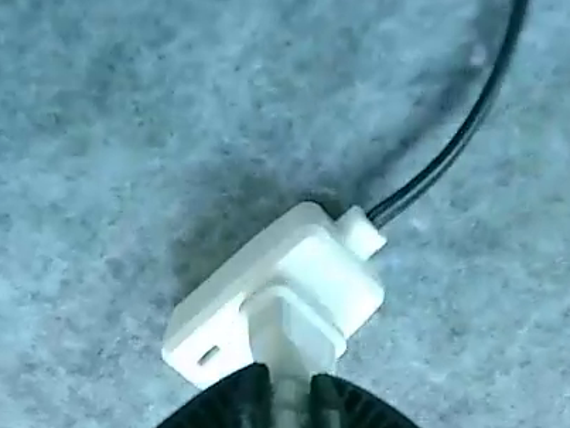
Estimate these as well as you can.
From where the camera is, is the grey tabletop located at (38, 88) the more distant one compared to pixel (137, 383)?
no

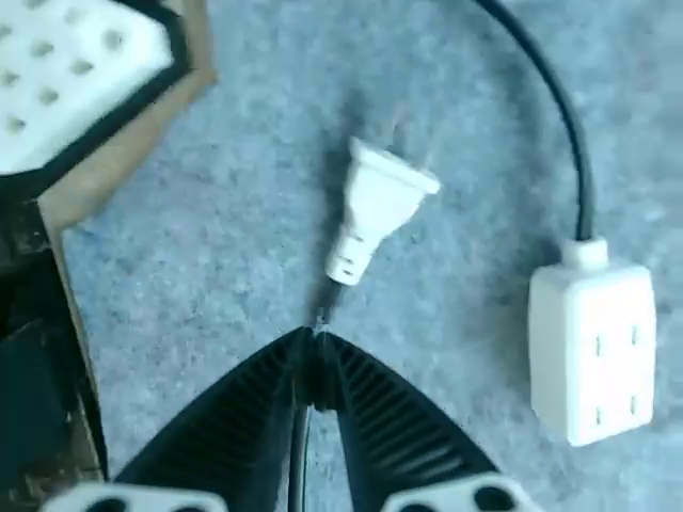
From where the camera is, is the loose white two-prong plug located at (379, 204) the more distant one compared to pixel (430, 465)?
yes

